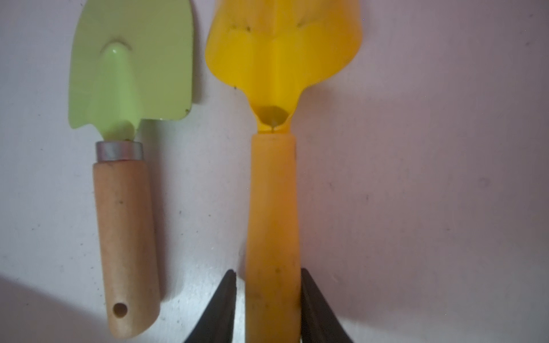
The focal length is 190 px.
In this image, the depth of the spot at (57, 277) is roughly 4.7 inches.
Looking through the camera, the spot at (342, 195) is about 3.7 inches away.
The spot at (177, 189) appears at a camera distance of 4.2 inches.
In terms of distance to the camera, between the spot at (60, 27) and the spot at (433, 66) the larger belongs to the spot at (60, 27).
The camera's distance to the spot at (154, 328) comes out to 4.4 inches.
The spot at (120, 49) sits 3.7 inches from the camera.
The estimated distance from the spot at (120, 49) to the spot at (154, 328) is 5.6 inches.
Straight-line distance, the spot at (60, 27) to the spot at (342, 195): 7.4 inches.
